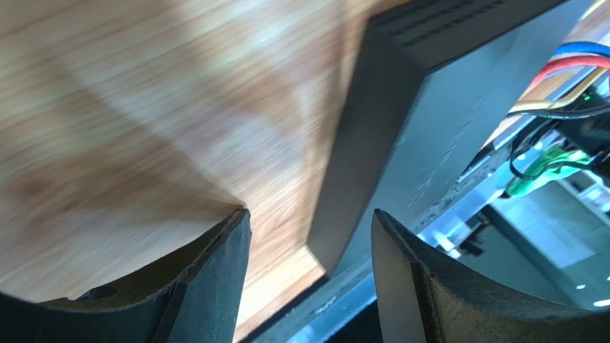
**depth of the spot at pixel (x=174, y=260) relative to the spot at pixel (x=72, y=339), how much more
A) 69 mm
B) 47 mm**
B) 47 mm

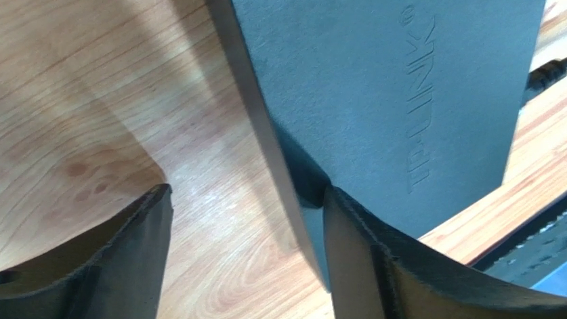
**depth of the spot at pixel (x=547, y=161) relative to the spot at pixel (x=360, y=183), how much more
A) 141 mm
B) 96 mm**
A) 141 mm

